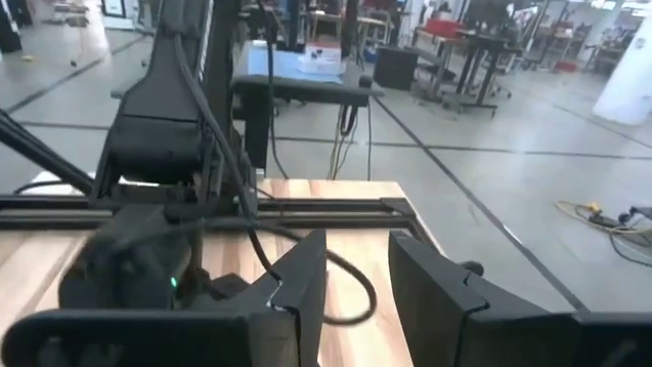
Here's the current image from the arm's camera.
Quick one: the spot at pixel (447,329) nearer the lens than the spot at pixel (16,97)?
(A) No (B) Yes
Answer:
B
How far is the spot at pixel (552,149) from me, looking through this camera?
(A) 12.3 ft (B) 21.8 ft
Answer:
A
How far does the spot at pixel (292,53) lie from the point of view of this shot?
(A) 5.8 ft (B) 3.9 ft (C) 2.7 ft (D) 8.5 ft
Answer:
B
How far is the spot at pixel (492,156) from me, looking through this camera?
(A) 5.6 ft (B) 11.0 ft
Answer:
B
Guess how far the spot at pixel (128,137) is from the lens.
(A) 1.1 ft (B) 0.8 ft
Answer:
B
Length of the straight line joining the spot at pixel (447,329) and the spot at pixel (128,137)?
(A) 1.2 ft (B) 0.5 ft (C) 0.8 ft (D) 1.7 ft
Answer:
C
